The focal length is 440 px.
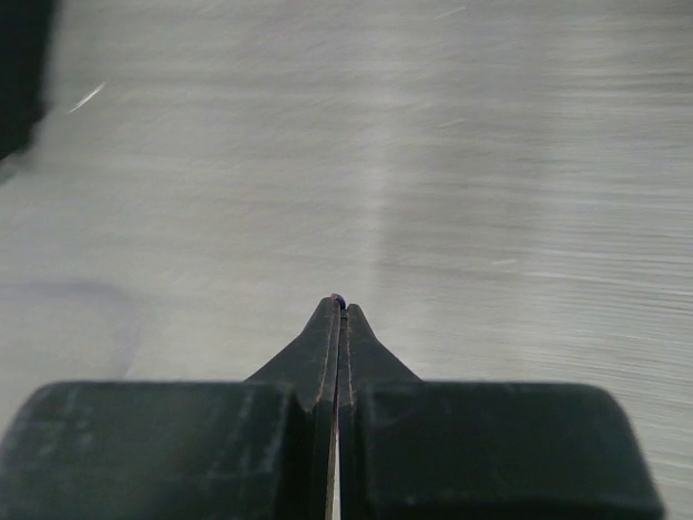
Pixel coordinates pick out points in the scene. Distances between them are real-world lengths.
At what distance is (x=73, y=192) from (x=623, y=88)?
1.216 ft

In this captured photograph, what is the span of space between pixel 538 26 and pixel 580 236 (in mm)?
125

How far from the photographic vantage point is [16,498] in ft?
0.096

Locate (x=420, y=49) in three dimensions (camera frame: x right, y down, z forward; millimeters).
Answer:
(45, -128, 261)

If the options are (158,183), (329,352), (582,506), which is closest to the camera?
(582,506)

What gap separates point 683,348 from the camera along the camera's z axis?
251 mm

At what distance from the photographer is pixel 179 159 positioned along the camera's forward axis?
301 millimetres

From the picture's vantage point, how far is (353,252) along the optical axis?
0.931ft

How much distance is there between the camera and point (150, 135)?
303 millimetres

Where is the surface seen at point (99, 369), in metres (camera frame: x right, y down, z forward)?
(-0.191, 0.085, 0.333)

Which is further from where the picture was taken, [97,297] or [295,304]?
[97,297]

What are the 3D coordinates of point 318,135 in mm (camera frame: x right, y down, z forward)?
(-18, -80, 280)

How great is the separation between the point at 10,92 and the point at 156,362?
211 millimetres

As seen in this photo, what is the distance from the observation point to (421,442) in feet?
0.104

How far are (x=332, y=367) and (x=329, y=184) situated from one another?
8.11 inches

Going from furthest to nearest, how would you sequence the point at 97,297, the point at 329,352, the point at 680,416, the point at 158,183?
1. the point at 97,297
2. the point at 158,183
3. the point at 680,416
4. the point at 329,352

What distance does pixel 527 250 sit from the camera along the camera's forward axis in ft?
0.861

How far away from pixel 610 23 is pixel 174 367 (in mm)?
356

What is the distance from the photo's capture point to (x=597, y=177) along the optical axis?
0.250 metres

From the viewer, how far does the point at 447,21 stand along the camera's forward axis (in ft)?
0.841

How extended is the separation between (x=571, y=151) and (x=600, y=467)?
260mm

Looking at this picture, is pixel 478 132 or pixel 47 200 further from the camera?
pixel 47 200

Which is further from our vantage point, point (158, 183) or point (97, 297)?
point (97, 297)
